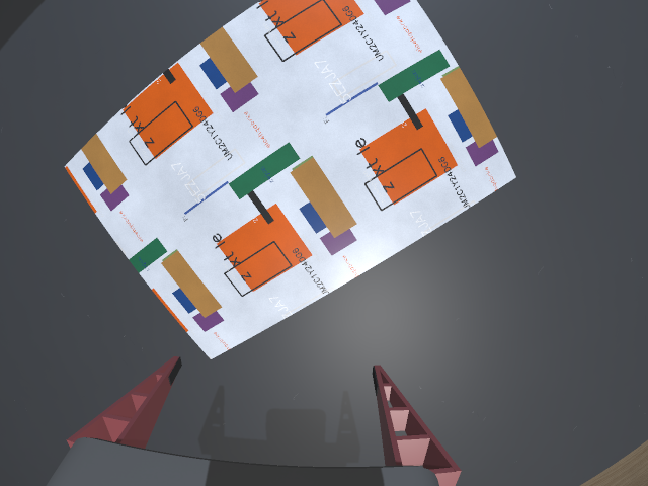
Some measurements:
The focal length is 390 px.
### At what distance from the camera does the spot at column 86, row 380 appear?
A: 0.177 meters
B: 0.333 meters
B

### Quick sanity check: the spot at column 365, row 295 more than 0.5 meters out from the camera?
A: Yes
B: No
B

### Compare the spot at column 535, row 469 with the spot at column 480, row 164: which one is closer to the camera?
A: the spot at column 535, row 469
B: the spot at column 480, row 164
B

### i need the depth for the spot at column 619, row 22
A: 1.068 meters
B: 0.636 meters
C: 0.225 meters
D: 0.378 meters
C

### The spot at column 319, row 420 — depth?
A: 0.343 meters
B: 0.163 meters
A

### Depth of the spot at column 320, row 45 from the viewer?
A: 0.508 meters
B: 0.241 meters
B

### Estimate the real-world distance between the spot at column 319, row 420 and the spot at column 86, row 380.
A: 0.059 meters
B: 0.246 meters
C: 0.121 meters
B

